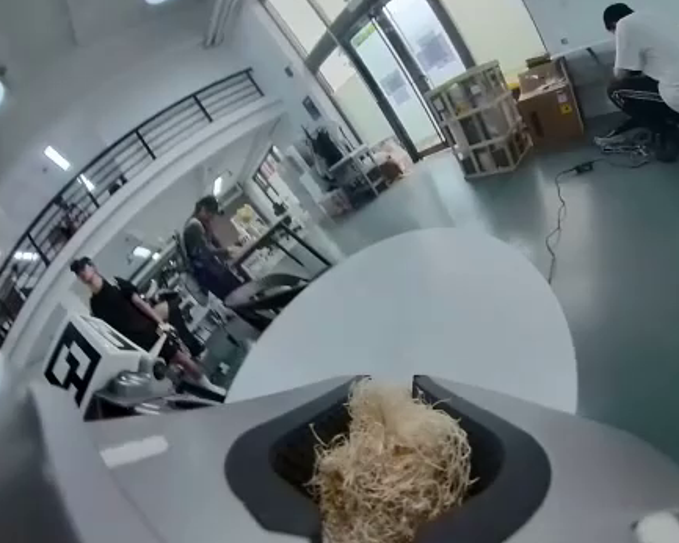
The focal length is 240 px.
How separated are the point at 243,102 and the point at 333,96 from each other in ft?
6.48

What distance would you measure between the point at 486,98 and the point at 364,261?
76.42 inches

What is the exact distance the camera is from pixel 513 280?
19.8 centimetres

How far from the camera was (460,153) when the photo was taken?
74.53 inches

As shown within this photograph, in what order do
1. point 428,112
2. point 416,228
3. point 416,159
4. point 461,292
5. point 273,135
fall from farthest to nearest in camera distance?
point 273,135 → point 416,159 → point 428,112 → point 416,228 → point 461,292

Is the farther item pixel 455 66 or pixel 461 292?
pixel 455 66

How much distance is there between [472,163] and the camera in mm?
1860

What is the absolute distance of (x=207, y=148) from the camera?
400.8 cm

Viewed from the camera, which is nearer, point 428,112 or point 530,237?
point 530,237

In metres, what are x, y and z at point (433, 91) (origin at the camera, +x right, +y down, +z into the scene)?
(0.752, -1.583, 1.648)

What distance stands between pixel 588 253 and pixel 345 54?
4.59m

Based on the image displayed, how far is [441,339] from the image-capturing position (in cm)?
21.9

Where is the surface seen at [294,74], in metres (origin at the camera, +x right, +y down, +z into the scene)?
(-1.046, -3.735, 3.838)

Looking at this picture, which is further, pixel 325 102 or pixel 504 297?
pixel 325 102

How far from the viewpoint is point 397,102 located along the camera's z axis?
3.35 meters

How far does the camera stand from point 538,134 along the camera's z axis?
59.50 inches

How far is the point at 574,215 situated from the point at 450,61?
296.1cm

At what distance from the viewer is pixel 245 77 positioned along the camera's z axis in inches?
170.36

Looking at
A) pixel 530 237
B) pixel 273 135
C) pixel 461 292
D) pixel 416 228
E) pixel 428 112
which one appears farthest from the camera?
pixel 273 135

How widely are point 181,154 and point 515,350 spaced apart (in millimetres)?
5105

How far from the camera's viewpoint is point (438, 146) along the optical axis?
11.176ft

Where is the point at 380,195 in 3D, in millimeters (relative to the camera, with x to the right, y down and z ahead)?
(632, -1234, 3681)

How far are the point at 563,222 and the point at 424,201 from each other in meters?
1.57
